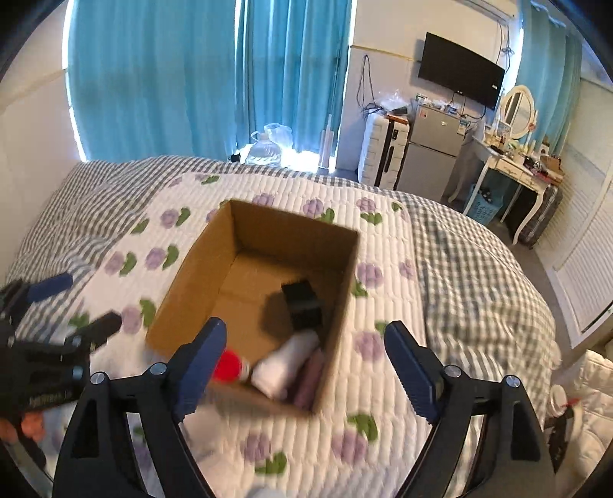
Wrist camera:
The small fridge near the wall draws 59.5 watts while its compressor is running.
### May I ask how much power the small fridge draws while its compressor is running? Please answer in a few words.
59.5 watts

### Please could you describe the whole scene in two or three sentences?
This is a bedroom where a cardboard box with a few small items inside rests on a bed with a floral quilted cover. Behind the bed are blue curtains, a small fridge, a wall-mounted screen and a dressing table with an oval mirror. Dark robotic gripper parts are visible along the bottom and left of the photo.

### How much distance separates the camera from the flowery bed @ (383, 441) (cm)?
22.8

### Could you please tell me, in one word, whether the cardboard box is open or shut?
Open

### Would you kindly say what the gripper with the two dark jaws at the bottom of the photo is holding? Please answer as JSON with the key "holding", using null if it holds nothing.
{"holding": null}

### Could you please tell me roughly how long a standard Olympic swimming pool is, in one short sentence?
A standard Olympic swimming pool is 50 metres long.

